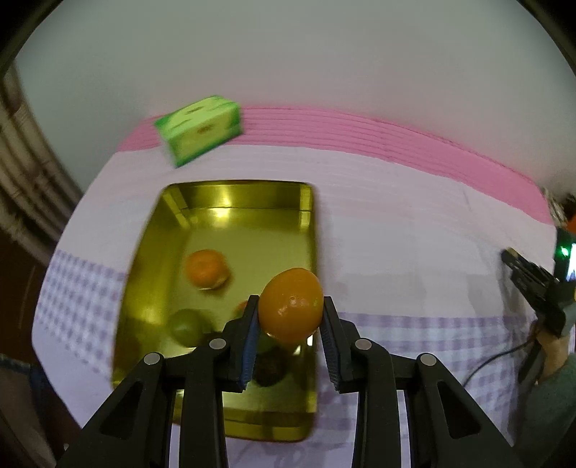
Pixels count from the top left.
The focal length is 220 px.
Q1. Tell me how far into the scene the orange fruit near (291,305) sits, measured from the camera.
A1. 9.4cm.

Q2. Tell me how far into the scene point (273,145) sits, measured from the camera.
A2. 32.9cm.

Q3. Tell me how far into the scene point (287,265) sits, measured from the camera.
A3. 22.4cm.

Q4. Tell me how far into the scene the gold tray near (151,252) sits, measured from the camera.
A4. 20.1cm.

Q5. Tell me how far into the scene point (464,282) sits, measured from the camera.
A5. 21.0cm.

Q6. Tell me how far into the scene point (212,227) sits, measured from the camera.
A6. 24.7cm.

